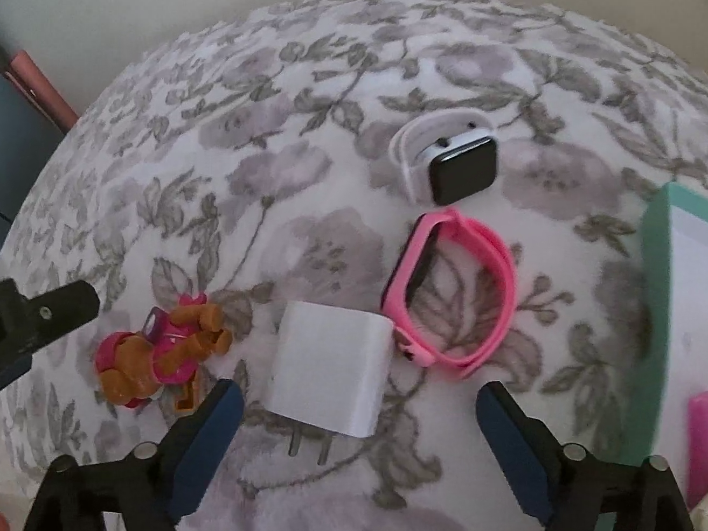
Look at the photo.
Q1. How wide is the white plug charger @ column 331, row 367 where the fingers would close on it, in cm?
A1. About 3.8cm.

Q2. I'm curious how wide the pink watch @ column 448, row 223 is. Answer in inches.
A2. About 1.9in.

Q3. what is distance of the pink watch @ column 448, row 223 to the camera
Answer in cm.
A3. About 12.7cm.

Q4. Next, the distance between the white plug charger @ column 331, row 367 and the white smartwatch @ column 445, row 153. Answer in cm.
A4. About 9.3cm.

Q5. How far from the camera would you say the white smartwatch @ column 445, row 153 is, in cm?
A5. About 12.2cm.

